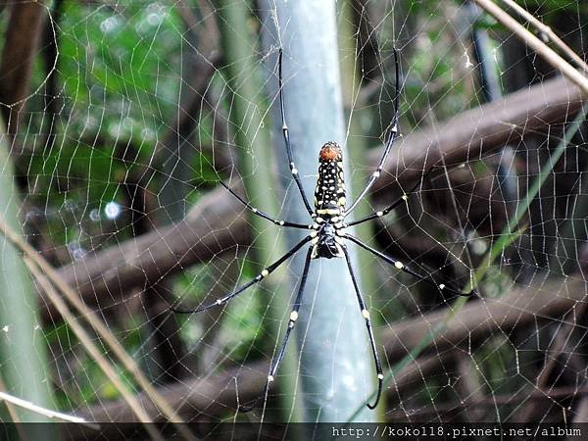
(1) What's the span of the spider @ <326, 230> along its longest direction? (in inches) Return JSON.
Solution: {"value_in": 5.5}
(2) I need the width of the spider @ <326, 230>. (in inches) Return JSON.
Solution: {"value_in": 3.9}
